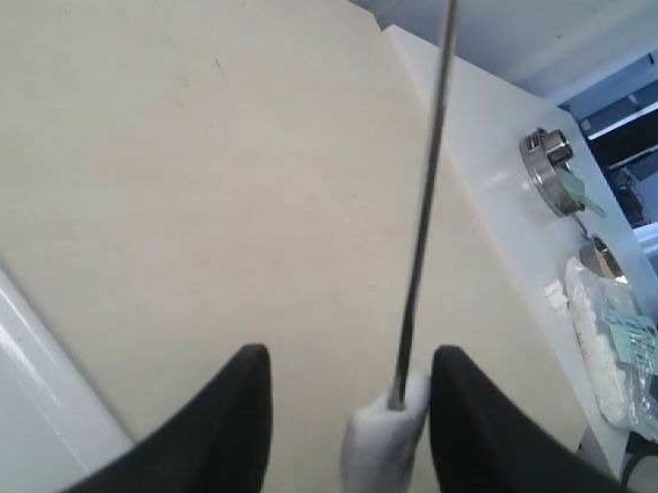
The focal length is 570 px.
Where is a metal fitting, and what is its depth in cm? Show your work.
Location: (550, 167)
Endpoints: (536, 130), (572, 213)
Size in the image = sqrt((572 - 536)^2 + (213 - 130)^2) = 90 px
Real size: about 19.5 cm
Depth = focal length * real size / size in the image = 570 * 19.5 / 90 = 123.5 cm
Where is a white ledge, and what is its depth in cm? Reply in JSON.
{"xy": [500, 131], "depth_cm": 119.5}
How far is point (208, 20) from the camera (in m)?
0.525
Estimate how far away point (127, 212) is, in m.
0.349
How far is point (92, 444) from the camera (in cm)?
26.5
